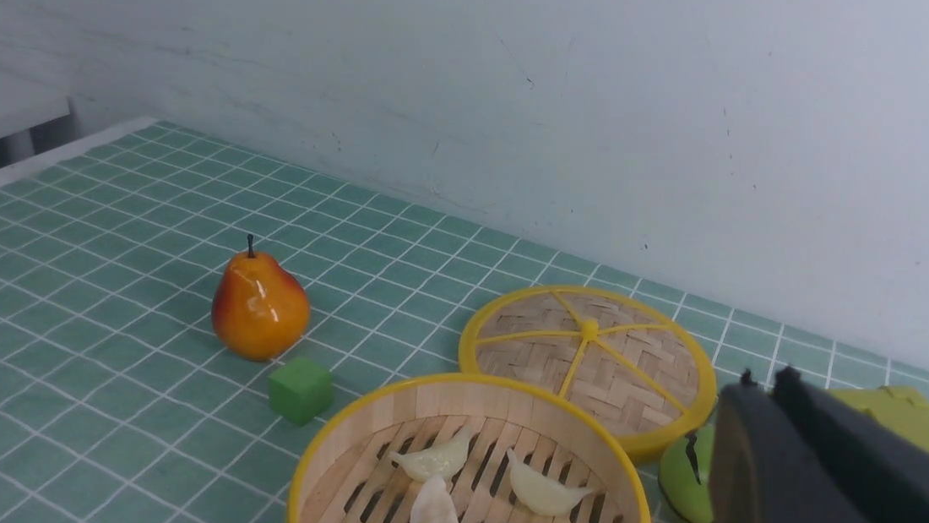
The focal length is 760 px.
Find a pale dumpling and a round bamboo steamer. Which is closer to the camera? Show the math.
Pale dumpling: at (431, 505), depth ≈ 48.9 cm
Round bamboo steamer: at (570, 339), depth ≈ 67.2 cm
Depths: 48.9 < 67.2
Closer: pale dumpling
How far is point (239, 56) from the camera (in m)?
1.012
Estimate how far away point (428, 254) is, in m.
0.858
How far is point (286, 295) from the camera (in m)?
0.650
